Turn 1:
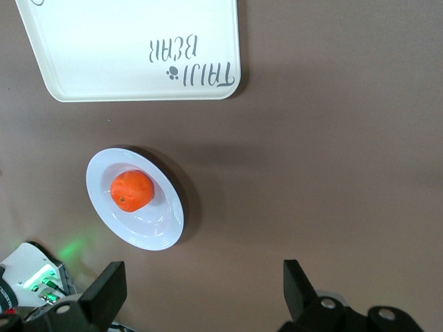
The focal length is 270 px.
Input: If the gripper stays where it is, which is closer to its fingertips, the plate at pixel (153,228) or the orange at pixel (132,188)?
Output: orange
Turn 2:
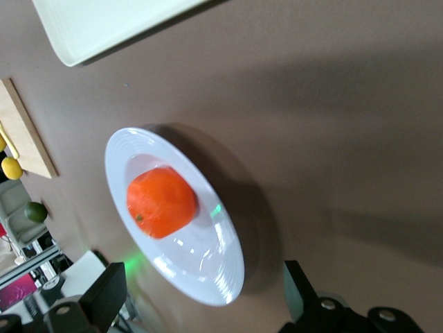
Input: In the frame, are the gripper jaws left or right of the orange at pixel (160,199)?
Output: right
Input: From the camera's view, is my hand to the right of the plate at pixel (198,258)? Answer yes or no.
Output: Yes
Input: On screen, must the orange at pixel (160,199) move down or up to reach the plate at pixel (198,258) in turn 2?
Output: down
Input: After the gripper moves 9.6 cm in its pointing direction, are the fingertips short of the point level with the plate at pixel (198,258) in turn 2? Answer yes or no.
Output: Yes
